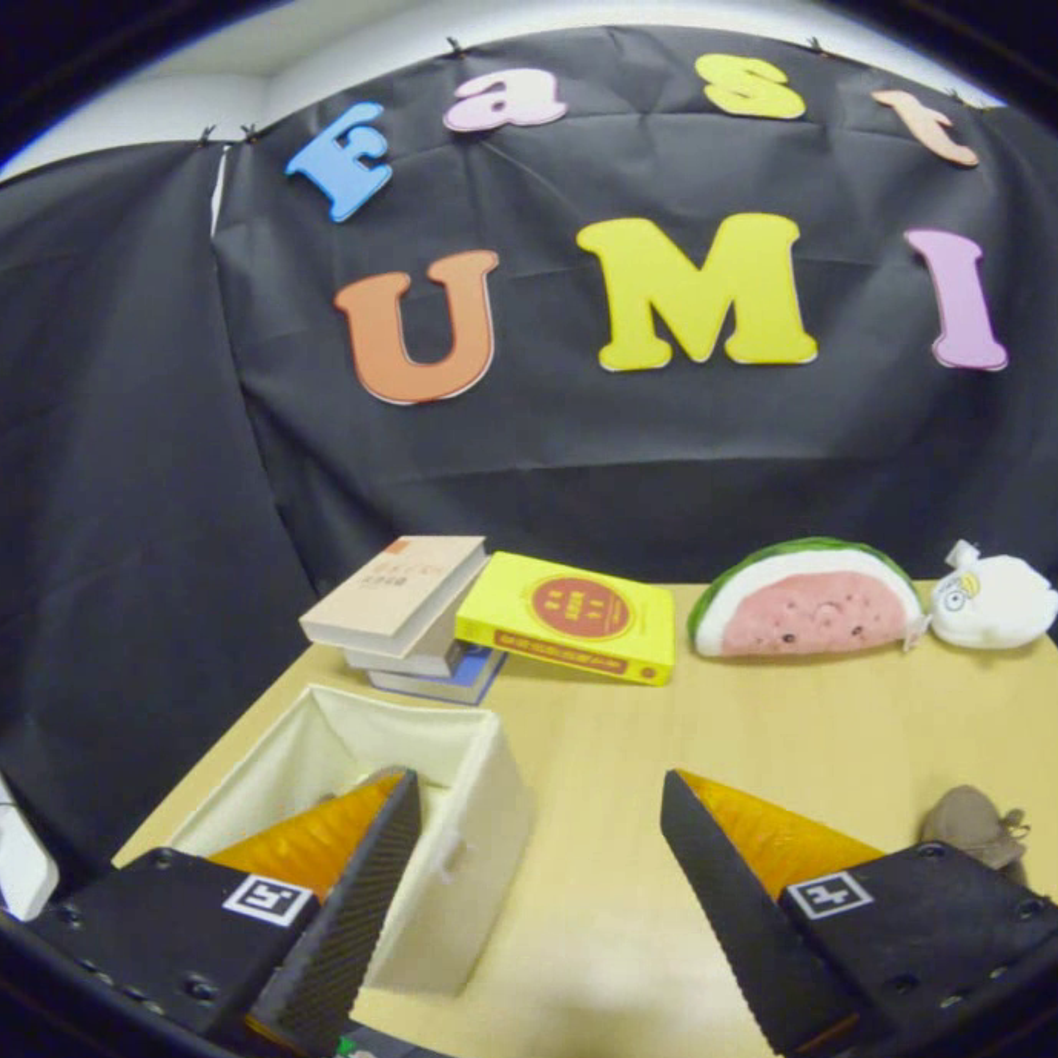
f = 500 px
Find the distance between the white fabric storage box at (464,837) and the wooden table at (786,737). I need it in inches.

14.1

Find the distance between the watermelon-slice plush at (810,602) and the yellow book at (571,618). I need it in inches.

11.5

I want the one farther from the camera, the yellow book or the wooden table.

yellow book

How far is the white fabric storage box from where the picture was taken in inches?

10.6

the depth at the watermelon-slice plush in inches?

20.7

